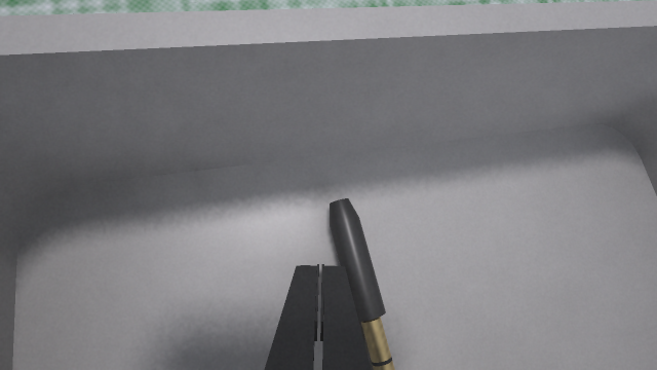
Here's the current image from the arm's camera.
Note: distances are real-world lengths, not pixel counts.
Question: distance between the point at [360, 232] and the point at [208, 231]? Round it.
Answer: About 5 centimetres, straight-line.

Question: Okay, the point at [315, 4] versus the plug @ [360, 280]: which one's closer to the camera?
Answer: The plug @ [360, 280] is nearer the lens.

Question: I need to know which is nearer the camera, the point at [602, 119] or the point at [208, 231].
Answer: That would be the point at [208, 231].

Question: is the point at [360, 232] nearer to camera compared to the point at [603, 142]
(Y/N)
Answer: Y

Question: Distance of the point at [408, 167] from the lens? Round it.
Answer: Approximately 12 centimetres.

Question: What's the depth to the point at [431, 254]? Round it.
Answer: About 11 centimetres.

